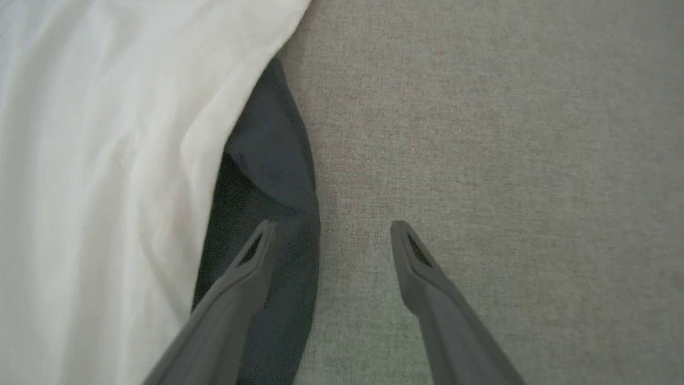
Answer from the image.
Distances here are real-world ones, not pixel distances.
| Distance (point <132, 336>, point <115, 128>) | 10.2cm |
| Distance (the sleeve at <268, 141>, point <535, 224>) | 13.7cm |
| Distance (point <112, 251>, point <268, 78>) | 10.5cm |
